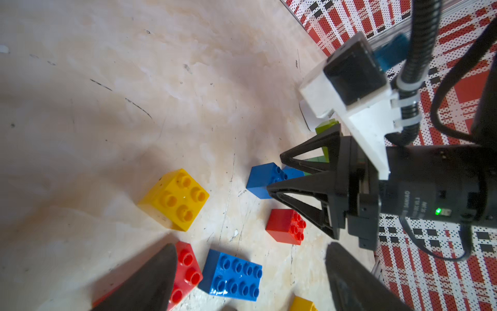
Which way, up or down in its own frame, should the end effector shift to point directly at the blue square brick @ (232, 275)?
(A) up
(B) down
(B) down
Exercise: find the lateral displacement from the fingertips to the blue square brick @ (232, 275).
left by 1.8 centimeters
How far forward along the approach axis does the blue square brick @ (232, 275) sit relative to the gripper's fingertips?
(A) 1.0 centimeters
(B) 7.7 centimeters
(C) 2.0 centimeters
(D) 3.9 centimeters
(D) 3.9 centimeters
